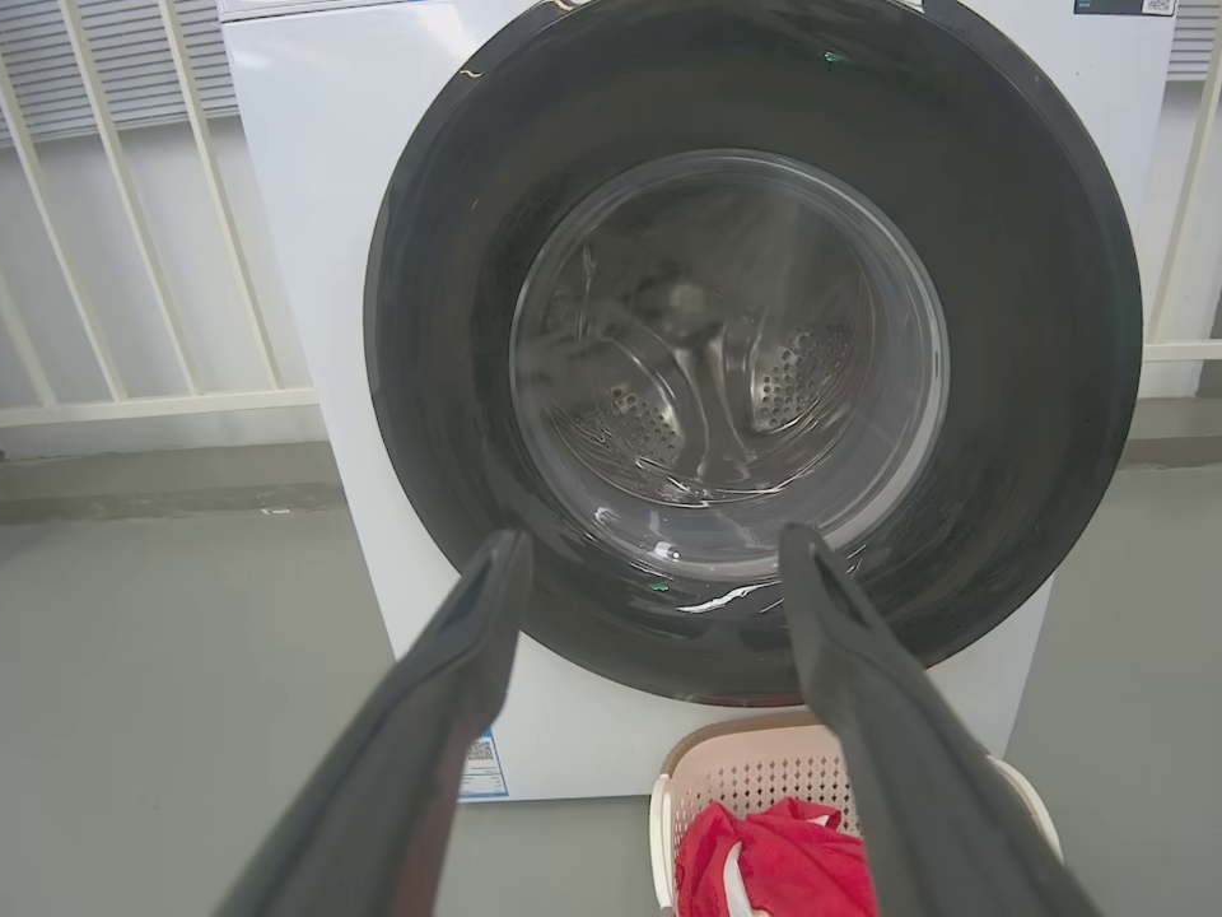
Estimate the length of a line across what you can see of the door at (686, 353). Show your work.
True span ≈ 48.9 cm
Opposite edges: (365, 353), (1139, 353)
Span in the image = 1139 − 365 = 774 px
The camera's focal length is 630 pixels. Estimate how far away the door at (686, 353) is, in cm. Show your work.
Depth = focal length × true span / span in the image = 630 × 48.9 / 774 = 39.8 cm
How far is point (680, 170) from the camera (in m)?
0.401
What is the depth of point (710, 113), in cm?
37.1
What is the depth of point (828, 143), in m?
0.378
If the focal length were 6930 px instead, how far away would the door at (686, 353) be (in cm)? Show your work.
Depth = focal length × true span / span in the image = 6930 × 48.9 / 774 = 437.8 cm
